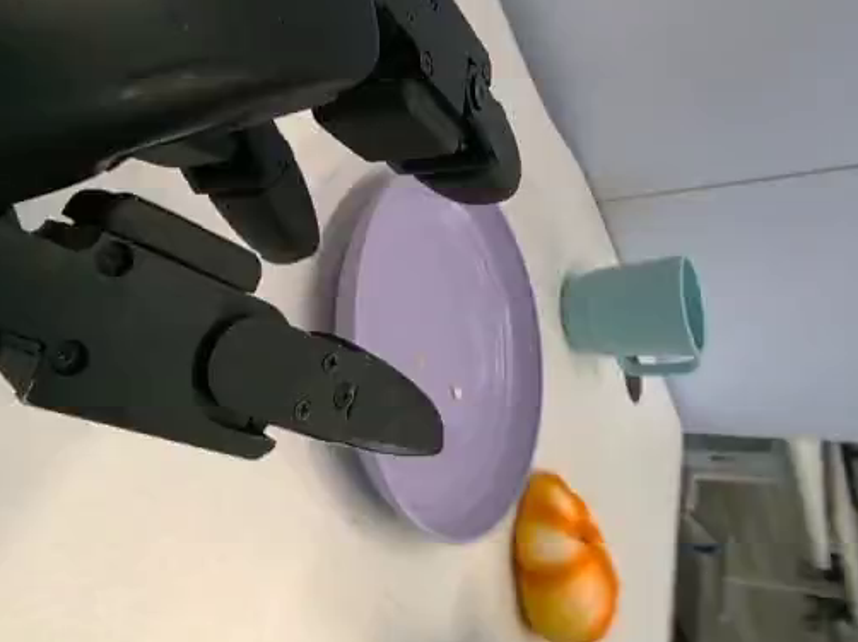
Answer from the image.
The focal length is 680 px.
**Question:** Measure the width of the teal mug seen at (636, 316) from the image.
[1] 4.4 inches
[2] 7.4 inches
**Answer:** [1]

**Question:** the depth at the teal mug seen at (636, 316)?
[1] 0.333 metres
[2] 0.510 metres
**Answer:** [2]

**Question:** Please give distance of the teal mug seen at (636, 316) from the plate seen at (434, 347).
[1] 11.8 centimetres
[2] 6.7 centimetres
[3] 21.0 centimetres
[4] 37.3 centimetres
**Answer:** [3]

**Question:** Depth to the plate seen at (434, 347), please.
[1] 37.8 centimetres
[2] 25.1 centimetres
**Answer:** [1]

